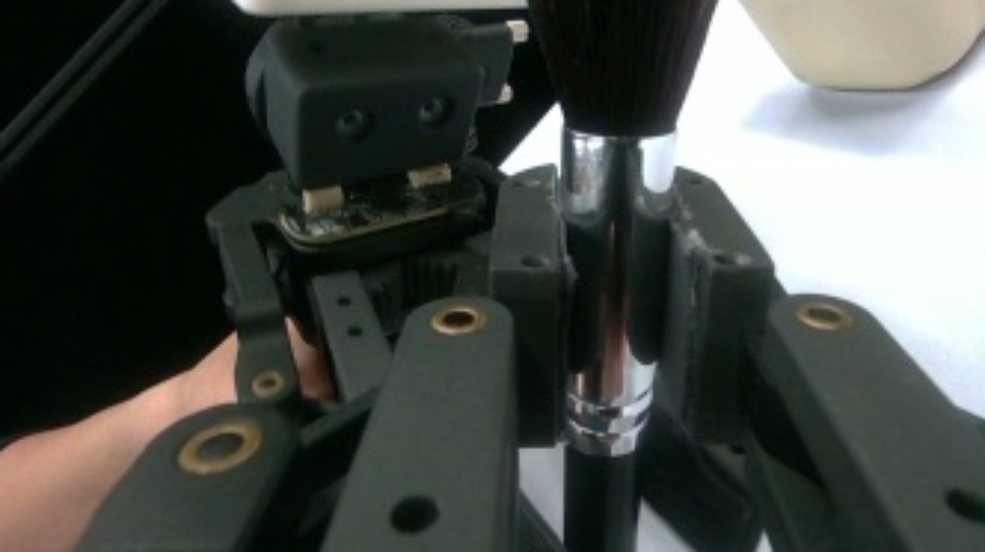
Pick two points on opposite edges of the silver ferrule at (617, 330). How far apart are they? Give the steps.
Real size ≈ 4.8 cm
Opposite edges: (617, 138), (617, 452)
Apparent size = 452 − 138 = 314 px
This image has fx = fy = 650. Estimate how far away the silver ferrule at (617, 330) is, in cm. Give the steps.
Depth = focal length × real size ÷ apparent size = 650 × 4.8 ÷ 314 = 9.9 cm
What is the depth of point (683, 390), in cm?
8.7
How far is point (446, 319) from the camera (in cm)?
7.8
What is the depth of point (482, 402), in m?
0.063
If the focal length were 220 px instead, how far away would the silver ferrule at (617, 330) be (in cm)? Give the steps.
Depth = focal length × real size ÷ apparent size = 220 × 4.8 ÷ 314 = 3.4 cm
